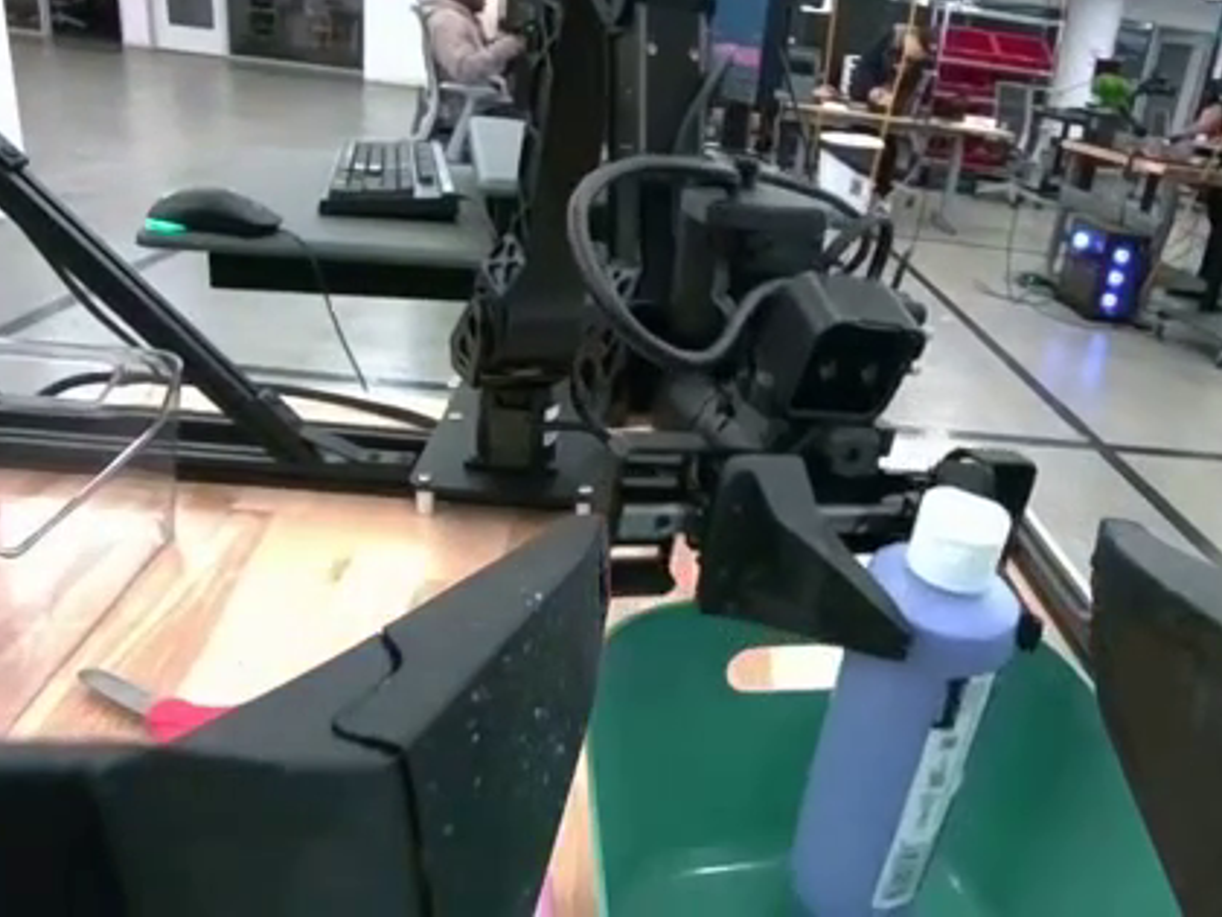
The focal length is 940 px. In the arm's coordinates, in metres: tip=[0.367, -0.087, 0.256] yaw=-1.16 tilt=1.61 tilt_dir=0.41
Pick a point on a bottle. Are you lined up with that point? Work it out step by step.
Bottle: at (903, 717)
Spot straight below the gripper: below the picture
Offset right in the picture ≈ 0.056 m
Offset up in the picture ≈ 0.151 m
Picture right, in the arm's axes = (cos(yaw), sin(yaw)) = (cos(-1.16), sin(-1.16)) = (0.399, -0.917)
Picture up, in the arm's axes = (-sin(yaw), cos(yaw)) = (0.917, 0.399)
Move = offset right · picture right + offset up · picture up = 0.056 · (0.399, -0.917) + 0.151 · (0.917, 0.399) = (0.161, 0.009) m
New position = tip + move = (0.367, -0.087) + (0.161, 0.009) = (0.528, -0.078) m
Length of the move = √(0.161² + 0.009²) = 0.161 m
Lined up (within 0.02 m)? 0.161 ≥ 0.02, so no
